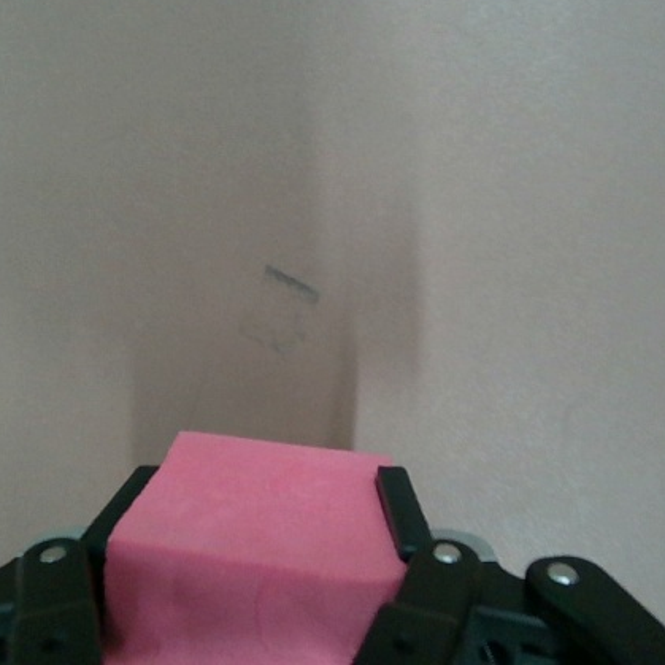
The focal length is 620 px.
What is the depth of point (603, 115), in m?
0.19
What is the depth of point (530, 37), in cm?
19.0
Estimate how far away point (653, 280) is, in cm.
19.1
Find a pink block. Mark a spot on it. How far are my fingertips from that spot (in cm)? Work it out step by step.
Where the fingertips would meet: pixel (269, 523), depth: about 16.4 cm
Pink block: pixel (251, 554), depth: about 11.2 cm
Ahead = object depth - fingertip depth = 11.2 - 16.4 = -5.2 cm
Right of the fingertips: about 0.0 cm
Down from the fingertips: about -1.4 cm
Total distance = sqrt(ahead^2 + right^2 + down^2) = sqrt((-5.2)^2 + 0.0^2 + (-1.4)^2) = 5.4 cm
